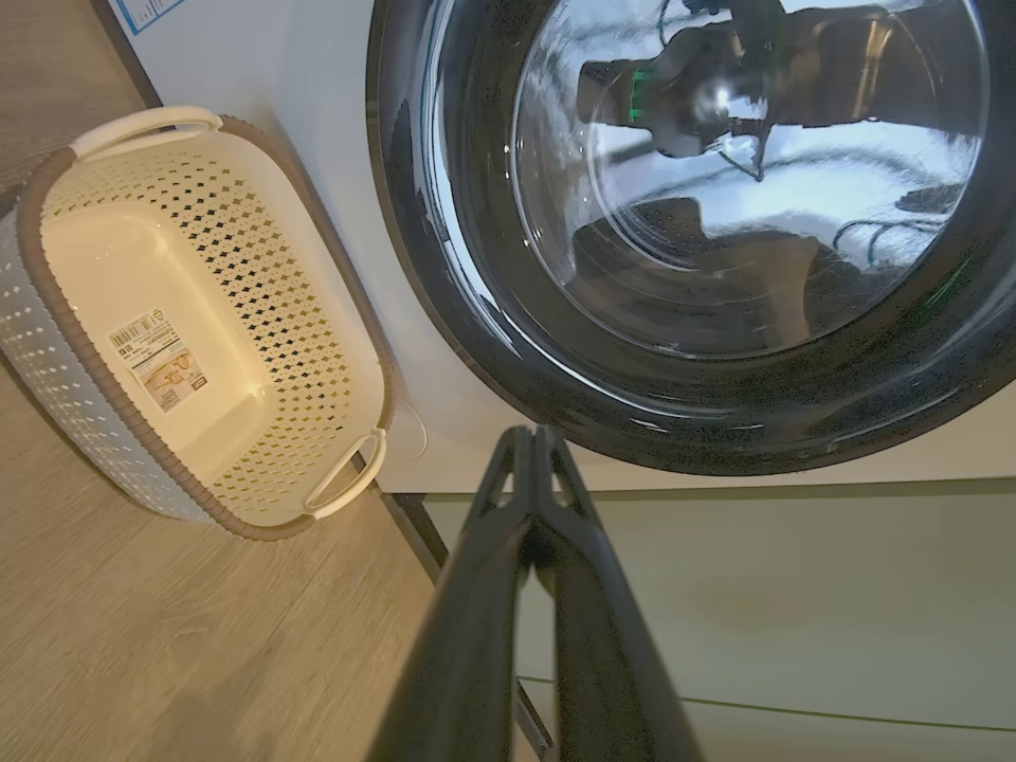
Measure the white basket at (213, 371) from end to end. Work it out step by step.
Physical size ≈ 29.3 cm
Edge pixels: (81, 136), (302, 528)
Apparent size = sqrt((302 - 81)^2 + (528 - 136)^2) = 450 px
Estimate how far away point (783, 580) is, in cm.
53.8
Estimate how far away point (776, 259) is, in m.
0.374
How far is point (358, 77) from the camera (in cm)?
39.0
